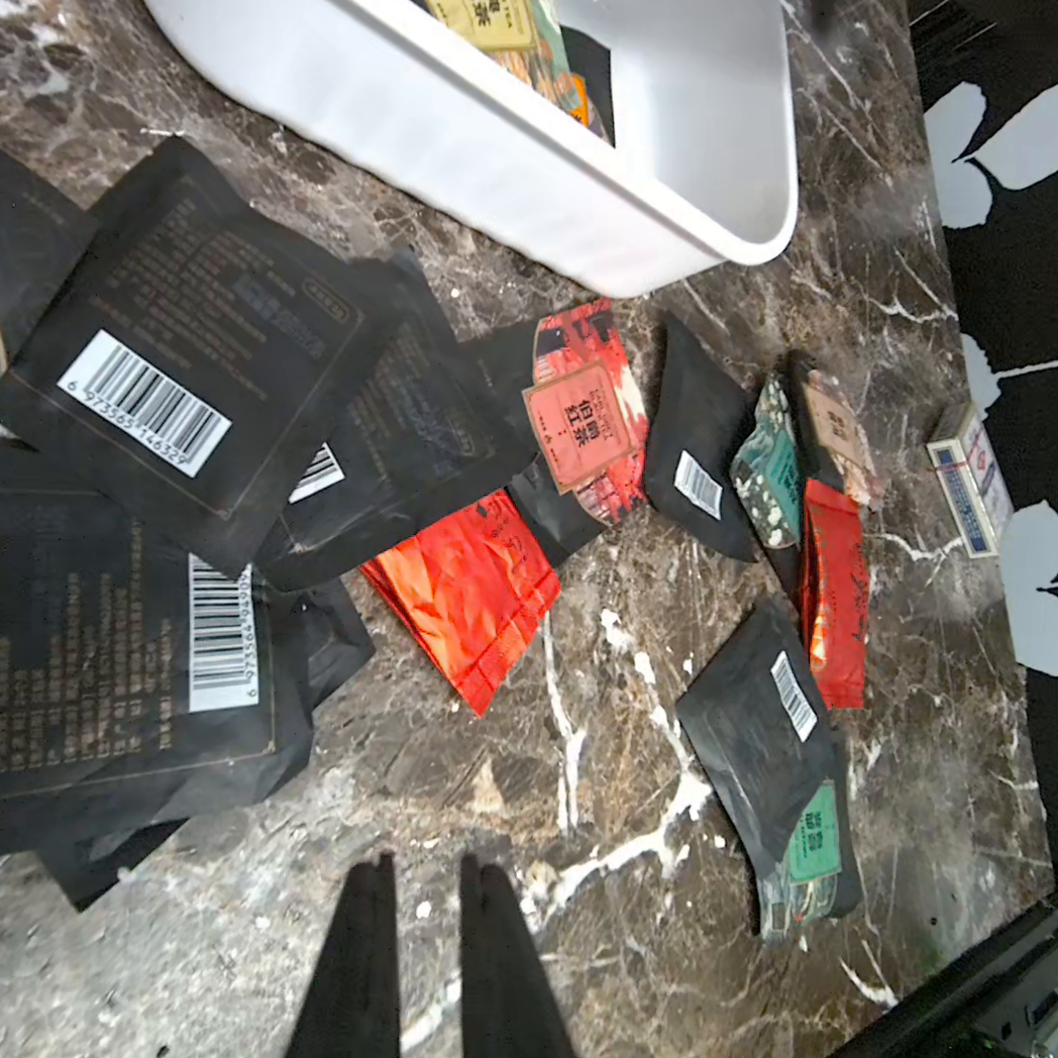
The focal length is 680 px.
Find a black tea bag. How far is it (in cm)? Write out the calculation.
Pixel: (703, 420)
Edges: (693, 333), (701, 543)
Apparent size = sqrt((701 - 693)^2 + (543 - 333)^2) = 210 px
Real size: about 9.1 cm
Distance = focal length * real size / apparent size = 680 * 9.1 / 210 = 29.5 cm
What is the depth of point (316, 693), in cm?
18.0
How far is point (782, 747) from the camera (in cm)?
29.7
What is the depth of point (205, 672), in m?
0.156
